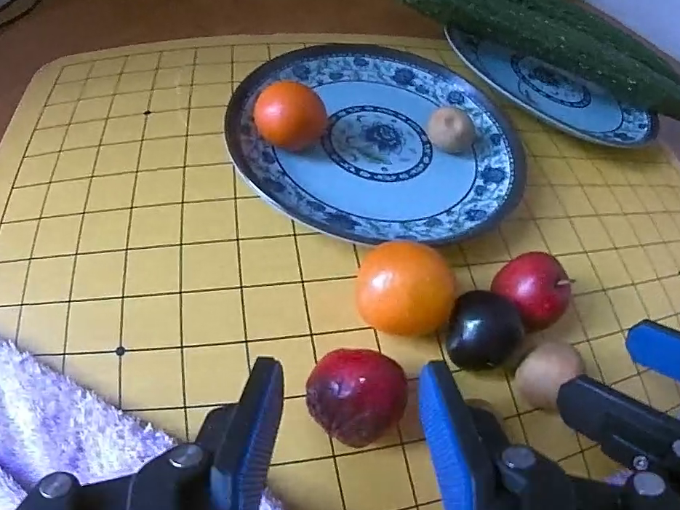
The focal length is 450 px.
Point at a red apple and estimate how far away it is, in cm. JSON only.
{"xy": [534, 280], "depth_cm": 15.3}
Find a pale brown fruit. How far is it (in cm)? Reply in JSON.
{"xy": [449, 126], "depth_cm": 20.3}
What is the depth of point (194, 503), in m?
0.069
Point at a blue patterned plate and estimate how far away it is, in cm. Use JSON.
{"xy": [376, 182], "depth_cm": 20.0}
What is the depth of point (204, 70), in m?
0.240
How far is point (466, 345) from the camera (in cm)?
14.4
